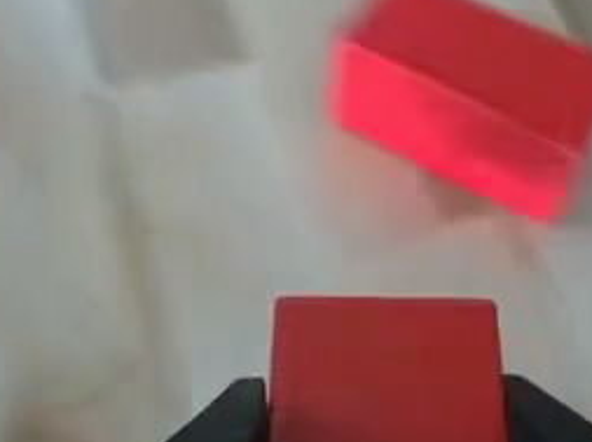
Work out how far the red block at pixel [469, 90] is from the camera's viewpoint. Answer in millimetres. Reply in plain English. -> The estimated depth of the red block at pixel [469, 90] from the camera is 164 millimetres.
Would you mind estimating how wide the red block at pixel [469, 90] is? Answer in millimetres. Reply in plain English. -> Side to side, the width of the red block at pixel [469, 90] is about 39 millimetres.
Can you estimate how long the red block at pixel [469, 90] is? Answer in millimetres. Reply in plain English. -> Physically, the red block at pixel [469, 90] is about 60 millimetres in length.
